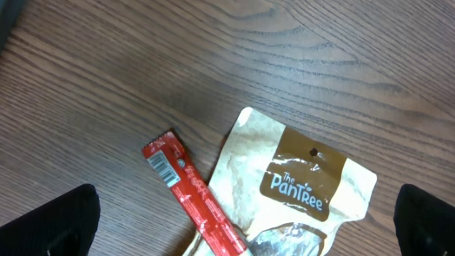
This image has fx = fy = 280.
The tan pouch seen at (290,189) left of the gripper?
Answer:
Nope
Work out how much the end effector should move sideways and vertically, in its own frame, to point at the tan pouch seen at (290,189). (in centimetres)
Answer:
4.4 centimeters to the right and 11.0 centimeters down
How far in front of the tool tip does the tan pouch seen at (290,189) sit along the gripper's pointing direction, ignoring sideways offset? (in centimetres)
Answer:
12.1 centimeters
